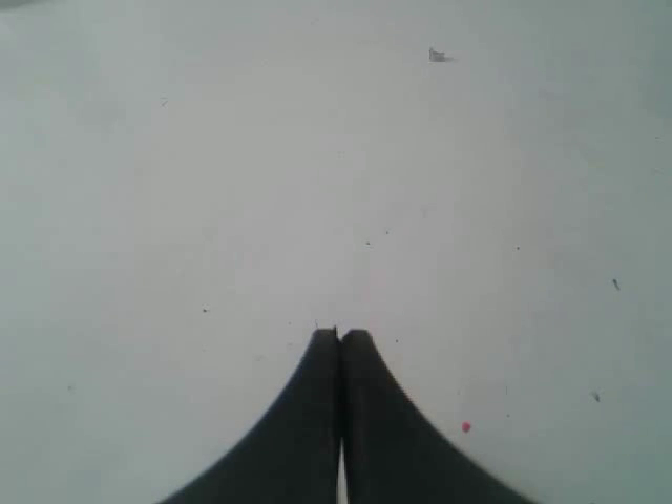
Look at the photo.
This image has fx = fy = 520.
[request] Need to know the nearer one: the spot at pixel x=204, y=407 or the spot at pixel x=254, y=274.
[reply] The spot at pixel x=204, y=407
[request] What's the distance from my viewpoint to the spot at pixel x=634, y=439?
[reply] 24.1 cm
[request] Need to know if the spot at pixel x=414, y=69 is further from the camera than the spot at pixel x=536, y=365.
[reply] Yes
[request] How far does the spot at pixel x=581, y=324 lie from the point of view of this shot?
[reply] 28.7 cm
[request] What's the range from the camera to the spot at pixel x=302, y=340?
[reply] 29.0 cm
